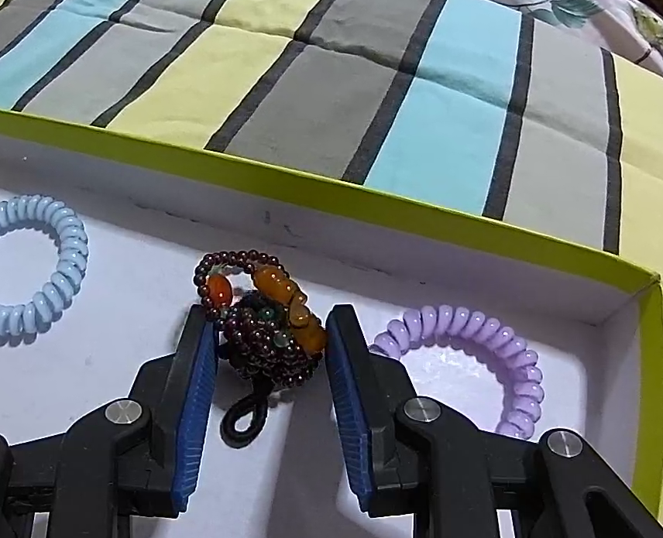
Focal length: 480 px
| larger camera distance the spot at pixel (44, 249) or the spot at pixel (343, 363) | the spot at pixel (44, 249) |
| camera proximity the spot at pixel (42, 145) vs the spot at pixel (245, 83) | the spot at pixel (42, 145) |
| 3D distance between the spot at pixel (42, 145) and the spot at pixel (283, 471) | 13.0 cm |
| distance from camera to the spot at pixel (283, 471) | 11.9 cm |
| distance from the spot at pixel (343, 363) to the spot at pixel (154, 162) | 8.2 cm |
